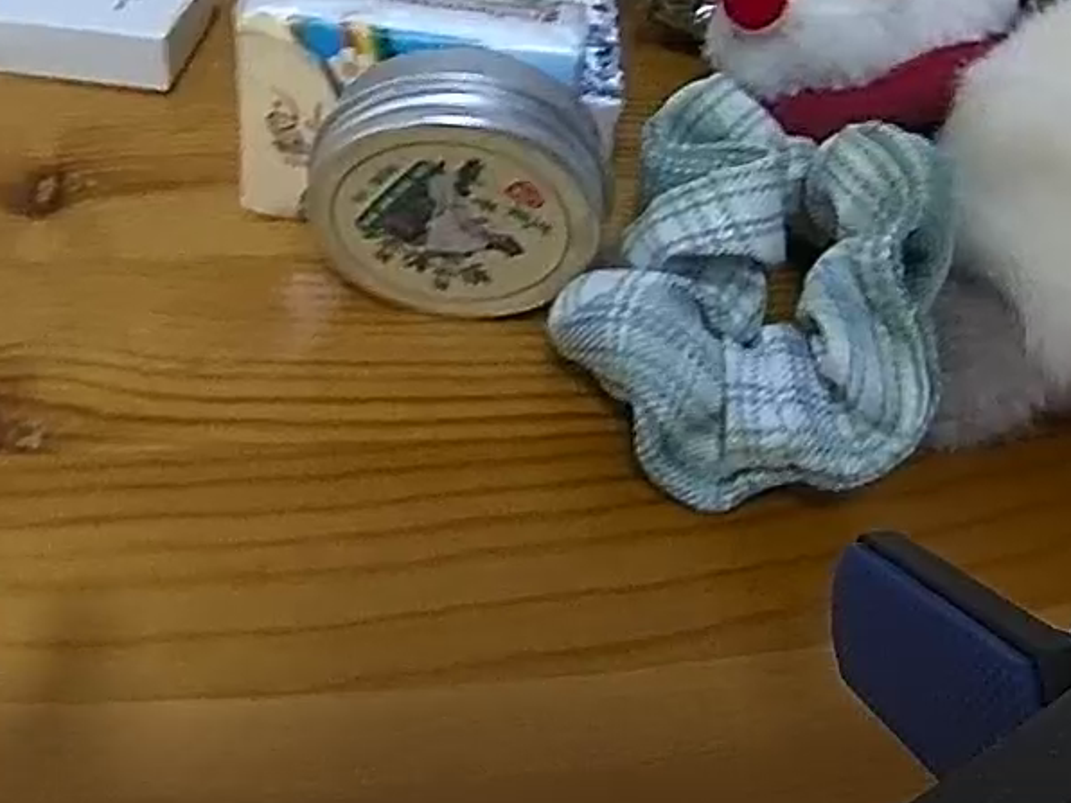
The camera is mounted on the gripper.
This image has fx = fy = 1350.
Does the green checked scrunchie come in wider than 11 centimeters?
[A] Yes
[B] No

[B]

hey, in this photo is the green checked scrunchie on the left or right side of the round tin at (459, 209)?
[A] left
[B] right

[B]

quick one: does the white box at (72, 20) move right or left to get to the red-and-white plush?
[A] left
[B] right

[B]

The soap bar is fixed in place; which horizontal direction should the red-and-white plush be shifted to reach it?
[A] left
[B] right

[A]

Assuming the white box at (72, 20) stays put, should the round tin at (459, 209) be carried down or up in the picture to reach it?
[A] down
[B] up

[B]

